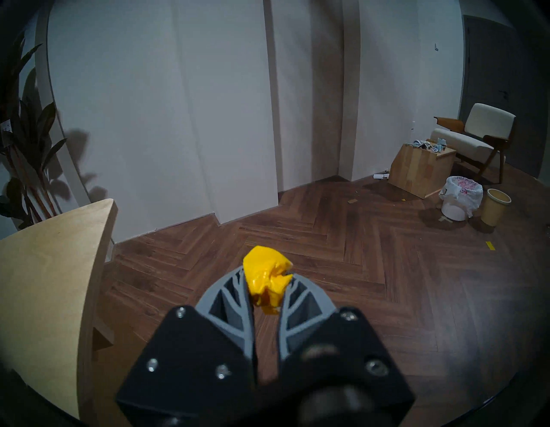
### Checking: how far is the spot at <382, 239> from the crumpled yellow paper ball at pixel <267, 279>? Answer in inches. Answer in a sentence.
The vector from the spot at <382, 239> to the crumpled yellow paper ball at pixel <267, 279> has a length of 53.0 in.

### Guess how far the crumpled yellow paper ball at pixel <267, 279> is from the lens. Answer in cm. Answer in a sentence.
The crumpled yellow paper ball at pixel <267, 279> is at a depth of 10.4 cm.

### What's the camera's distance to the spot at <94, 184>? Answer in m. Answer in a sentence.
From the lens, the spot at <94, 184> is about 1.212 m away.

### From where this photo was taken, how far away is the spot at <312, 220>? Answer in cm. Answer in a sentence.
The distance from the camera to the spot at <312, 220> is 149.5 cm.

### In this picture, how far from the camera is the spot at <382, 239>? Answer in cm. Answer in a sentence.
From the lens, the spot at <382, 239> is about 124.9 cm away.

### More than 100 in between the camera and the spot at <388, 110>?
no

